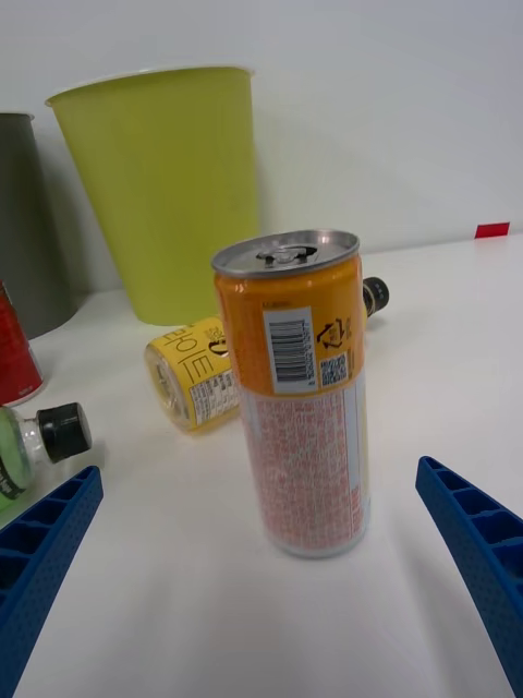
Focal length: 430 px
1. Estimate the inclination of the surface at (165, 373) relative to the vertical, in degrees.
0
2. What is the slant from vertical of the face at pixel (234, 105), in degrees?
8
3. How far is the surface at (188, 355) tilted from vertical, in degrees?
53
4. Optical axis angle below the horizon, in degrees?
27
